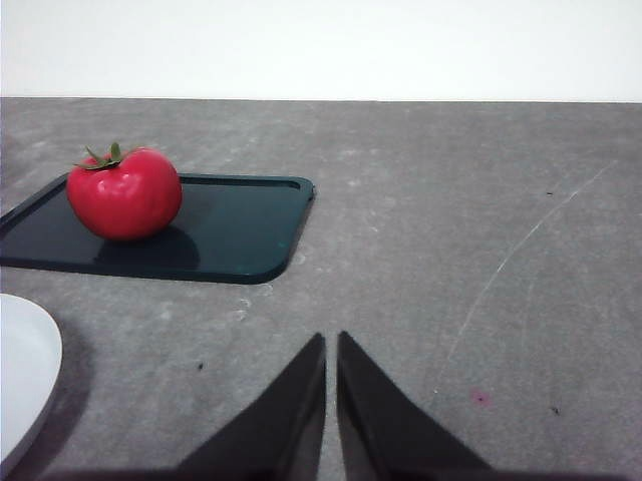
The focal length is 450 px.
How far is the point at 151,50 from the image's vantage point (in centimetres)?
69.7

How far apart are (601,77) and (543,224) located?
1.254ft

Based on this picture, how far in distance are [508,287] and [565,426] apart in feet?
0.362

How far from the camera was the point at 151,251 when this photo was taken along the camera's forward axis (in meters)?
0.366

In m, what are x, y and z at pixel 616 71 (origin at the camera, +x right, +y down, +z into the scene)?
(0.397, -0.232, 0.626)

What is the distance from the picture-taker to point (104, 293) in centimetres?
32.9

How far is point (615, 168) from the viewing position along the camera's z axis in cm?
47.0

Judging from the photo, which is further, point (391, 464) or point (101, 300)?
point (101, 300)

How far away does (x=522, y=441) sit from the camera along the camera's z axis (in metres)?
0.223

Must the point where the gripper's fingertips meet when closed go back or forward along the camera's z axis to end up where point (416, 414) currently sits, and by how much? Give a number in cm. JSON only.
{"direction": "back", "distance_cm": 4.2}

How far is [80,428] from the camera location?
0.237 meters

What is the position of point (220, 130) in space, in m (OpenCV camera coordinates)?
(-0.146, -0.145, 0.607)

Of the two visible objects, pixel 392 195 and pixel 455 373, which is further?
pixel 392 195

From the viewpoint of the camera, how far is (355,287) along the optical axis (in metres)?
0.326

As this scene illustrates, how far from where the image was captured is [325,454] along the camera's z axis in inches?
8.70

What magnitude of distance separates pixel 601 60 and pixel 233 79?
20.80 inches

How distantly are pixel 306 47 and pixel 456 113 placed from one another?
238 mm

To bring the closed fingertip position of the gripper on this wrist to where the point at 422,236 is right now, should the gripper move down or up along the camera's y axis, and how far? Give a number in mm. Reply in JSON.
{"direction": "up", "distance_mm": 31}

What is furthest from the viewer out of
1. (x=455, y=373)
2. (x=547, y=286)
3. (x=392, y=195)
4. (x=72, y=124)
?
(x=72, y=124)

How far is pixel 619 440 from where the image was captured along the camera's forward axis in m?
0.221

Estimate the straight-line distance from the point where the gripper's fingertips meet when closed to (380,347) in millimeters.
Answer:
161

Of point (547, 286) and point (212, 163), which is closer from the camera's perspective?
point (547, 286)

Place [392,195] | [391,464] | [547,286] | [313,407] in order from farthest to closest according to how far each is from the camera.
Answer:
1. [392,195]
2. [547,286]
3. [313,407]
4. [391,464]

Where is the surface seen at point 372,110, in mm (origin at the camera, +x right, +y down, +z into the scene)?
(63, -186, 655)

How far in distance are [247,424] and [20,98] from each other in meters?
0.906

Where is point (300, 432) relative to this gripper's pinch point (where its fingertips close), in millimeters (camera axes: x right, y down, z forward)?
(-6, 5, -43)

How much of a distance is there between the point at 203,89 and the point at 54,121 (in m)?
0.218
